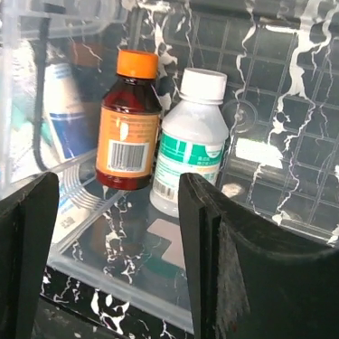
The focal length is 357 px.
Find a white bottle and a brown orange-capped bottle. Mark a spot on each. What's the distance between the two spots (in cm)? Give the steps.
White bottle: pixel (191, 145), depth ≈ 22.9 cm
Brown orange-capped bottle: pixel (130, 131), depth ≈ 24.7 cm
Difference across the image ≈ 4.0 cm
Depth difference = 24.7 - 22.9 = 1.8 cm
Total distance = sqrt(difference across the image^2 + depth difference^2) = sqrt(4.0^2 + 1.8^2) = 4.4 cm
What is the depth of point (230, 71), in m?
0.252
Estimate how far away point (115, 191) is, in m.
0.272
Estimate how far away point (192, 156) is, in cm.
23.0
